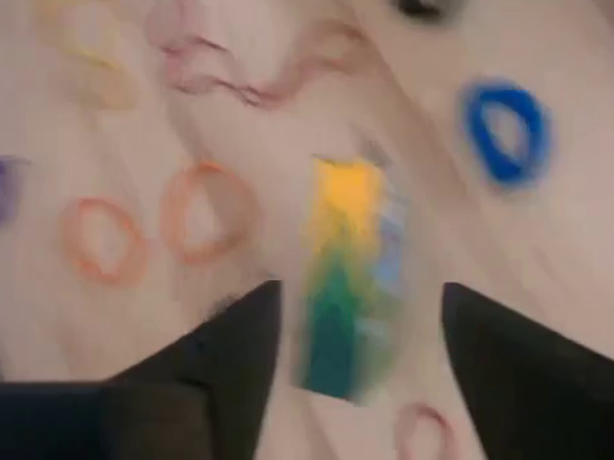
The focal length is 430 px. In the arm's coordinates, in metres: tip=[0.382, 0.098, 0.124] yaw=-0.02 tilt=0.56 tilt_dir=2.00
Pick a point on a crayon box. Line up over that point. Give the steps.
Crayon box: pixel (352, 275)
Going straight down, the gripper lands at: (411, 293)
Error right in the image ≈ -0.015 m
Error up in the image ≈ 0.007 m
Image right, in the arm's axes = (cos(yaw), sin(yaw)) = (cos(-0.02), sin(-0.02)) = (1.000, -0.020)
Image up, in the arm's axes = (-sin(yaw), cos(yaw)) = (0.020, 1.000)
Move = error right × image right + error up × image up = -0.015 × (1.000, -0.020) + 0.007 × (0.020, 1.000) = (-0.015, 0.007) m
Target = tip + move = (0.382, 0.098) + (-0.015, 0.007) = (0.367, 0.105) m
Length of the move = √((-0.015)² + 0.007²) = 0.017 m
Already lined up (within 0.02 m)? 0.017 < 0.02, so yes
